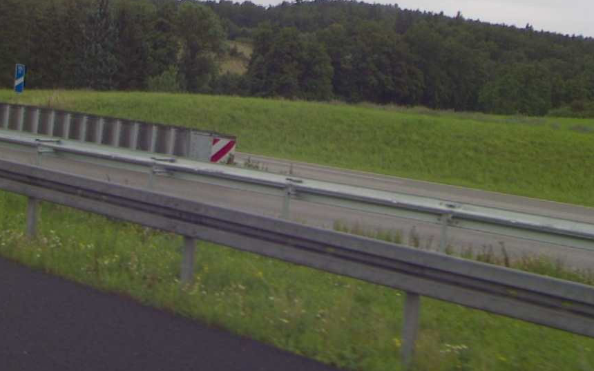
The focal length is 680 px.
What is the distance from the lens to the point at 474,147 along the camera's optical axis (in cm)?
3137

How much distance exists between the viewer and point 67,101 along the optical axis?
38.8 metres

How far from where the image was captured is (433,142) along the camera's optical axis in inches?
1261

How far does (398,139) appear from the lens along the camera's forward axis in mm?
32421

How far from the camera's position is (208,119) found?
35.5 metres

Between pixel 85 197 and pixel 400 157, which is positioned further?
pixel 400 157

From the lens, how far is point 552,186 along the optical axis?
27872 millimetres

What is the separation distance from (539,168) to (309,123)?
11007 mm

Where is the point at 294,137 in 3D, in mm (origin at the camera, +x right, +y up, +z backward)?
(-141, 2294, -33284)

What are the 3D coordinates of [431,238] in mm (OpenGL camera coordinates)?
(1982, -745, -10483)

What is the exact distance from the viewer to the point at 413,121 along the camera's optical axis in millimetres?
34356

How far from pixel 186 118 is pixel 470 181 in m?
15.3

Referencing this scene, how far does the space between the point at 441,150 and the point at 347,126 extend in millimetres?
4916

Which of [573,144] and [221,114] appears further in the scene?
[221,114]

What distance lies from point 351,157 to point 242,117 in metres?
7.48

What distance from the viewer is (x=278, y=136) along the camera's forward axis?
109 feet

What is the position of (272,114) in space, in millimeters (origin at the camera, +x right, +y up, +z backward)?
(-1329, 3600, -35640)

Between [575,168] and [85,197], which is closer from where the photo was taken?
[85,197]

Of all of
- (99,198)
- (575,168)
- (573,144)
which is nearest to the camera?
(99,198)

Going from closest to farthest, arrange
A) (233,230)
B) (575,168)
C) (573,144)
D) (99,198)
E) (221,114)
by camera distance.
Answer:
1. (233,230)
2. (99,198)
3. (575,168)
4. (573,144)
5. (221,114)

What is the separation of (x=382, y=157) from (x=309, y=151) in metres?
3.32

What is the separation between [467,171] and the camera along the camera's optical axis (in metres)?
29.1

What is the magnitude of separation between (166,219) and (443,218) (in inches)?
157
